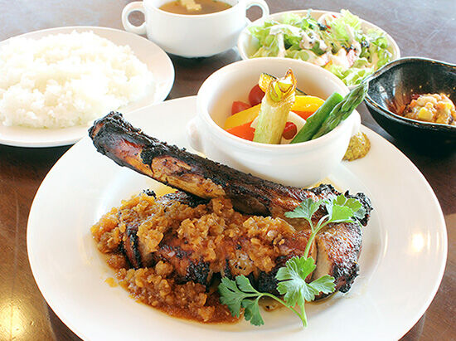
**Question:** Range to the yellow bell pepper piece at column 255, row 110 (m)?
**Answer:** 0.47

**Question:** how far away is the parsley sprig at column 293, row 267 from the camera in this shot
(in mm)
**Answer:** 392

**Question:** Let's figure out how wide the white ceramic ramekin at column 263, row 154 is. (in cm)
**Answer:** 10

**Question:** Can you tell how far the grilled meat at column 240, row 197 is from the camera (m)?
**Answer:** 0.43

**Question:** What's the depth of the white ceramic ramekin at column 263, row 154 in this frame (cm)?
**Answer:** 42

